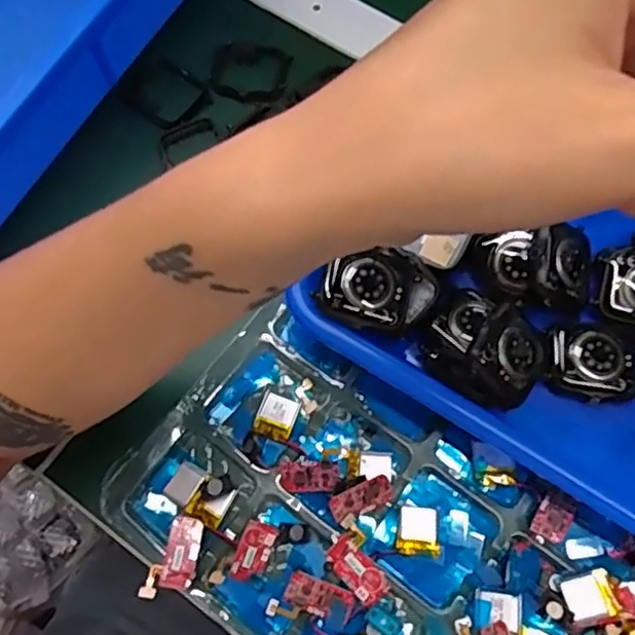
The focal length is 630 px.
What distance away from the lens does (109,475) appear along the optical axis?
0.958 feet

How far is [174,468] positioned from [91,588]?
236 millimetres

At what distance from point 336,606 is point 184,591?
66 mm

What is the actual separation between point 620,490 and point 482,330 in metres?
0.097

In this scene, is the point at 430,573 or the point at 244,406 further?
the point at 244,406

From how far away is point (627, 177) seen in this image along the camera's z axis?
11.7cm

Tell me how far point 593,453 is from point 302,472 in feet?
0.441

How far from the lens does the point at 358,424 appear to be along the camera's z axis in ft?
0.999

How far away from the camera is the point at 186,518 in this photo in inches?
11.12

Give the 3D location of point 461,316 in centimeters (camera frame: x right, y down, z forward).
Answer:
(6.7, 0.0, 29.0)

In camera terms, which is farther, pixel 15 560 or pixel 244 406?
pixel 15 560

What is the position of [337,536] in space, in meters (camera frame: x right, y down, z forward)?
(0.009, 0.097, 0.277)

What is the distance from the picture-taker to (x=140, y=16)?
34.7cm

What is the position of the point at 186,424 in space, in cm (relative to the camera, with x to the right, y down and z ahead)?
(-6.2, 5.1, 29.8)

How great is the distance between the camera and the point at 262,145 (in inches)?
5.40

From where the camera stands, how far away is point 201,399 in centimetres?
29.9

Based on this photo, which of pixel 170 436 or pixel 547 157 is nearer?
pixel 547 157

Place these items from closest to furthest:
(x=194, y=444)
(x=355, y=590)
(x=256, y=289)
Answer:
(x=256, y=289) → (x=355, y=590) → (x=194, y=444)

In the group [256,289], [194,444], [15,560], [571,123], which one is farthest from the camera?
[15,560]

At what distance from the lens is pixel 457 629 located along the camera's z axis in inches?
10.56

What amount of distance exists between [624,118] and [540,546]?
0.223m

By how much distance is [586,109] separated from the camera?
110 mm

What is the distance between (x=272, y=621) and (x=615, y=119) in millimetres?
247
